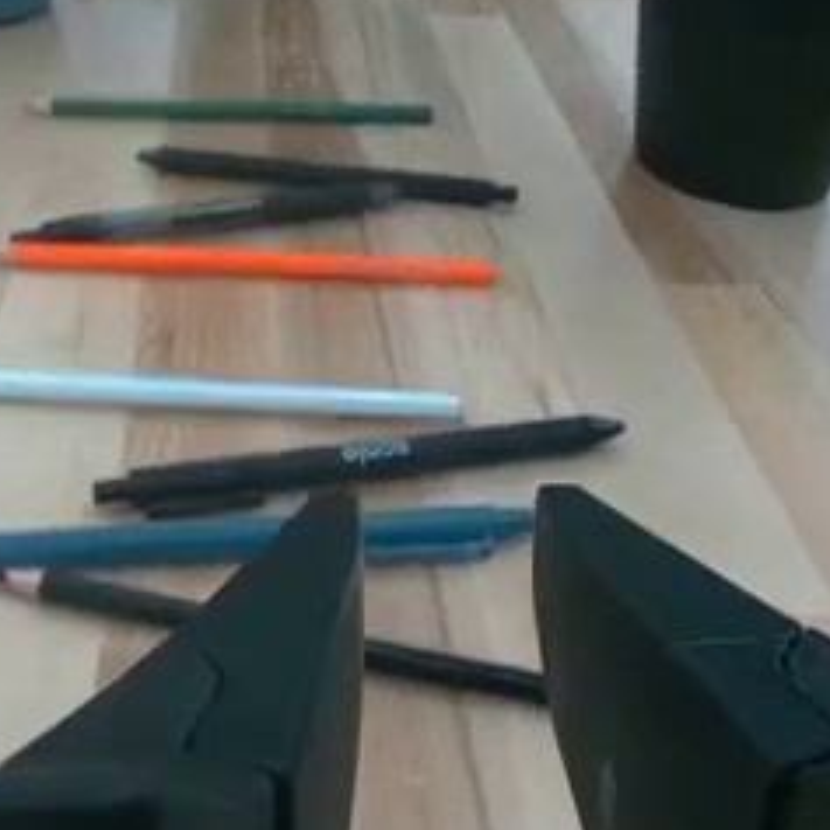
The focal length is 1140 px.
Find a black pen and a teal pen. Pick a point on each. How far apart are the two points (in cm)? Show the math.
Black pen: pixel (232, 481), depth ≈ 29.2 cm
Teal pen: pixel (457, 534), depth ≈ 28.3 cm
Gap in the image plane ≈ 5.8 cm
Depth gap = 29.2 − 28.3 = 0.9 cm
Distance = √(gap in the image plane² + depth gap²) = √(5.8² + 0.9²) = 5.9 cm
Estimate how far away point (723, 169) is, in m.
0.442
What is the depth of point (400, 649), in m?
0.253
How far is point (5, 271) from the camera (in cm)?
37.6
